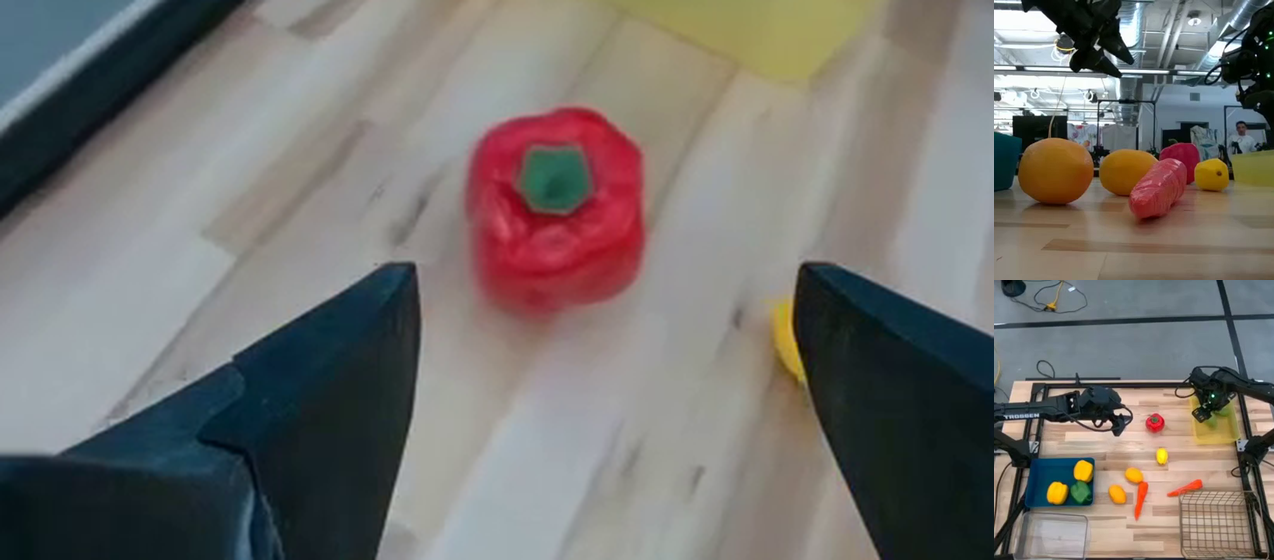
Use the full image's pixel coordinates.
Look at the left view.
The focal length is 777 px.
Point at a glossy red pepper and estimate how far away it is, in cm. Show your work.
Location: (554, 209)
Edge pixels: (552, 112), (558, 309)
Size in pixels = √((558 - 552)² + (309 - 112)²) = 197 px
Real size ≈ 7.8 cm
Depth = focal length × real size / size in pixels = 777 × 7.8 / 197 = 30.8 cm
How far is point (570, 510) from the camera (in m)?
0.302
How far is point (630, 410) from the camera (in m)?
0.327
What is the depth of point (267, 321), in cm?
32.5
